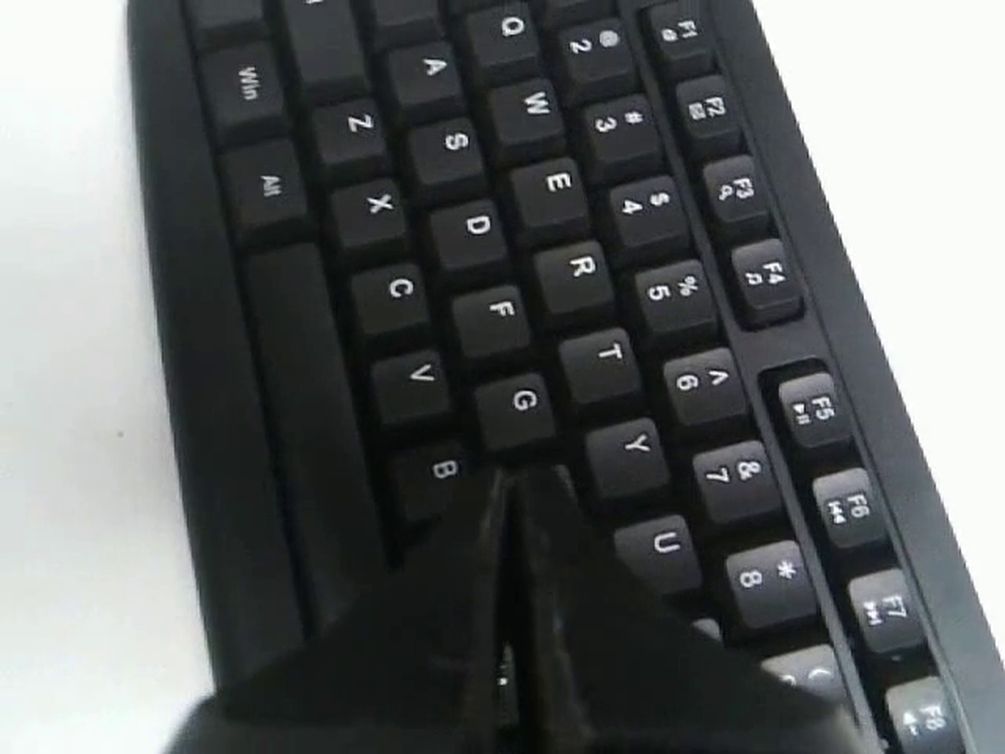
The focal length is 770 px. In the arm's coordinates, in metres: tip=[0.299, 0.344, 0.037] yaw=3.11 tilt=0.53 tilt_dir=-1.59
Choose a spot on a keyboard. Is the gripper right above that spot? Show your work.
Keyboard: pixel (462, 234)
Spot straight below the gripper: (506, 548)
Error right in the picture ≈ -0.010 m
Error up in the picture ≈ 0.063 m
Picture right, in the arm's axes = (cos(yaw), sin(yaw)) = (cos(3.11), sin(3.11)) = (-1.000, 0.032)
Picture up, in the arm's axes = (-sin(yaw), cos(yaw)) = (-0.032, -1.000)
Move = error right × picture right + error up × picture up = -0.010 × (-1.000, 0.032) + 0.063 × (-0.032, -1.000) = (0.008, -0.063) m
Goal = tip + move = (0.299, 0.344) + (0.008, -0.063) = (0.307, 0.281) m
Length of the move = √(0.008² + (-0.063)²) = 0.064 m
Lined up (within 0.02 m)? 0.064 ≥ 0.02, so no
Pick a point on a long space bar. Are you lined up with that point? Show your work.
Long space bar: pixel (308, 396)
Spot straight below the gripper: (506, 548)
Error right in the picture ≈ -0.040 m
Error up in the picture ≈ 0.029 m
Picture right, in the arm's axes = (cos(yaw), sin(yaw)) = (cos(3.11), sin(3.11)) = (-1.000, 0.032)
Picture up, in the arm's axes = (-sin(yaw), cos(yaw)) = (-0.032, -1.000)
Move = error right × picture right + error up × picture up = -0.040 × (-1.000, 0.032) + 0.029 × (-0.032, -1.000) = (0.039, -0.030) m
Goal = tip + move = (0.299, 0.344) + (0.039, -0.030) = (0.338, 0.314) m
Length of the move = √(0.039² + (-0.030)²) = 0.049 m
Lined up (within 0.02 m)? 0.049 ≥ 0.02, so no
